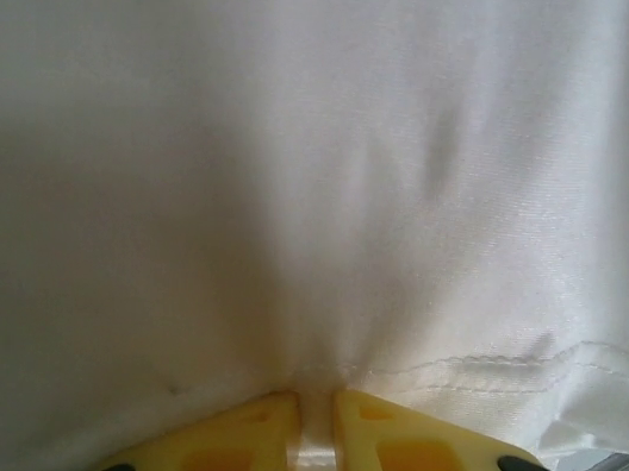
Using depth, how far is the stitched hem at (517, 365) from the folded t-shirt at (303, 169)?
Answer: Approximately 8.5 centimetres
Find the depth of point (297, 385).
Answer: Approximately 9.4 centimetres
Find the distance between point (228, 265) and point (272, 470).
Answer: Approximately 3.4 centimetres
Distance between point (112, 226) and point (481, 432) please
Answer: Approximately 10.5 centimetres
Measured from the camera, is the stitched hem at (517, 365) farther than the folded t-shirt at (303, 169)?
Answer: Yes
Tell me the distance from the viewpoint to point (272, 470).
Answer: Approximately 6.3 centimetres
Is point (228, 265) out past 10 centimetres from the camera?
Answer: No
